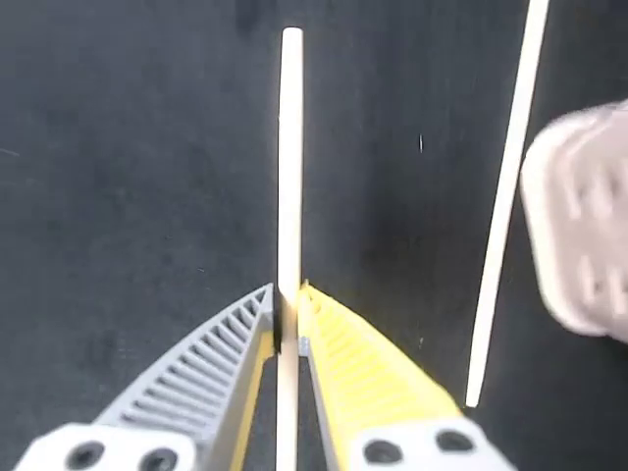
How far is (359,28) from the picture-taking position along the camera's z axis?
6.44 inches

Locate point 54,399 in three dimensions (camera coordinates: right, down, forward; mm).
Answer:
(-104, 71, 187)

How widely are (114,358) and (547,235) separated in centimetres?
17.2

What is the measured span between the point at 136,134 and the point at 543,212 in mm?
155

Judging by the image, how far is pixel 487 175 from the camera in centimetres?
16.1

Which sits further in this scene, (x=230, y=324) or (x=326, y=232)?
(x=326, y=232)

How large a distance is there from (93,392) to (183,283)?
0.197 feet

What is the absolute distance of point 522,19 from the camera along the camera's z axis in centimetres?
15.6

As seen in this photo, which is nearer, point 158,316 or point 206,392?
point 206,392

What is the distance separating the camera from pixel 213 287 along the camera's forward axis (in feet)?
0.58

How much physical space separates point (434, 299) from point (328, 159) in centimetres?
6.6

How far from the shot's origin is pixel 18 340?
188mm

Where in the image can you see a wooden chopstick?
(291, 147)

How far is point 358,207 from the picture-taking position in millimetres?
168

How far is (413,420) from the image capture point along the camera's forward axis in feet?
0.27

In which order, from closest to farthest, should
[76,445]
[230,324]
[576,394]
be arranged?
[76,445] < [230,324] < [576,394]

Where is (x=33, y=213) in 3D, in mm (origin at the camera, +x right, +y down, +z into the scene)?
(-111, -7, 185)

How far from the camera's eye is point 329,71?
0.545 feet
